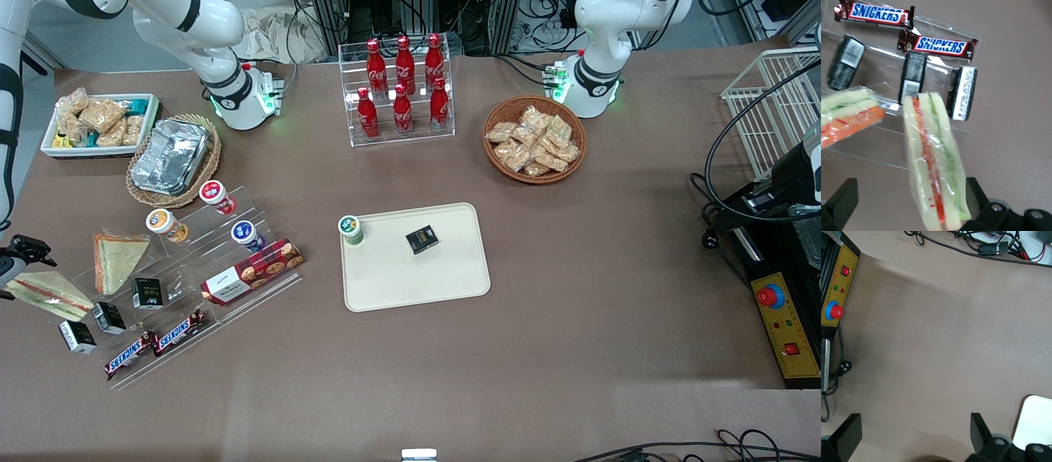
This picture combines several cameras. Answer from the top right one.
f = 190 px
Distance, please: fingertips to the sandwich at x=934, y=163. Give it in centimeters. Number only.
3.6
